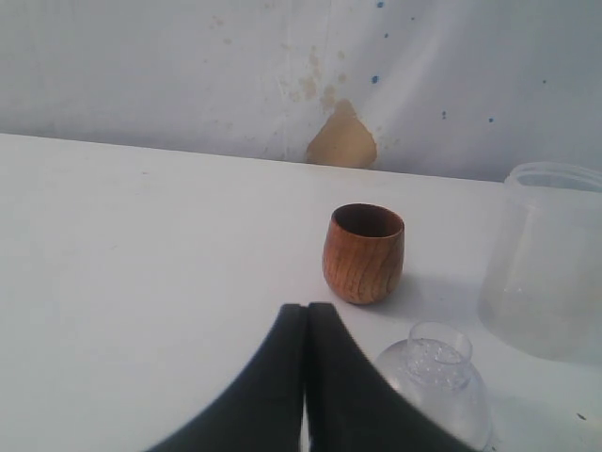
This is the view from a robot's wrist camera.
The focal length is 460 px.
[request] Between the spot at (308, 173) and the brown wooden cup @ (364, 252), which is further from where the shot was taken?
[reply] the spot at (308, 173)
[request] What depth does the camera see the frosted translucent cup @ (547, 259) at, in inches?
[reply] 13.9 in
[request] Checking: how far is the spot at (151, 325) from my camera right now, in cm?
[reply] 39.3 cm
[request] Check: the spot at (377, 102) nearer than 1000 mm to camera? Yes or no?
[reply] yes
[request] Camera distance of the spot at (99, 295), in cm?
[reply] 42.3 cm
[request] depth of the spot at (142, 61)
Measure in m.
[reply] 0.726 m
